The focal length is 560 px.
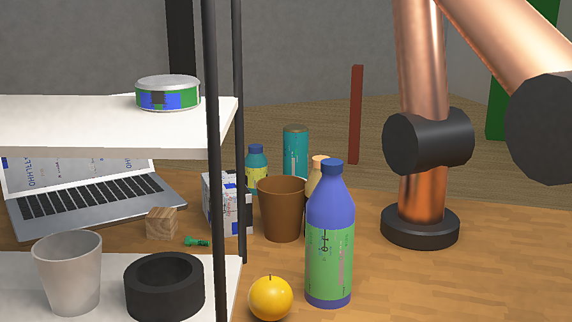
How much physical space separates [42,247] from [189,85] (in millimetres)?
292

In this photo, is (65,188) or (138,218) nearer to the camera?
(138,218)

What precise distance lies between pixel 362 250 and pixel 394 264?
0.212ft

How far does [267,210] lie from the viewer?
0.926 m

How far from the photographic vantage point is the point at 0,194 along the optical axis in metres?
1.140

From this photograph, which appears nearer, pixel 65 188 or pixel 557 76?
pixel 557 76

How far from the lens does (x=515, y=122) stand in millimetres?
537

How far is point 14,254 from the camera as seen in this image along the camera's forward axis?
88.3cm

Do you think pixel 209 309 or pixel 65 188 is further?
pixel 65 188

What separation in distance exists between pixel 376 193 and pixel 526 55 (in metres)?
0.611

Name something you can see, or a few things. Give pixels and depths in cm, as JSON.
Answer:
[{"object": "bottle", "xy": [329, 239], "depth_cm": 73.1}, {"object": "can", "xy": [295, 150], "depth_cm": 112.3}, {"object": "bolt", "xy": [195, 242], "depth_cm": 92.8}]

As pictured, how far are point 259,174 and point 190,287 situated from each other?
436 millimetres

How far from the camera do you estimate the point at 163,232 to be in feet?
3.118

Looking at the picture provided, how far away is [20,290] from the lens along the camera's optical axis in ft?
2.584

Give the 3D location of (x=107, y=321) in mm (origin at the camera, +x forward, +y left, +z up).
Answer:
(721, 232, -208)

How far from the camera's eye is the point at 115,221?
1.005 m

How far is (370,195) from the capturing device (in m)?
1.139

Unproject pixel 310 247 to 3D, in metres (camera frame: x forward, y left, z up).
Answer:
(0.750, -0.033, -0.117)
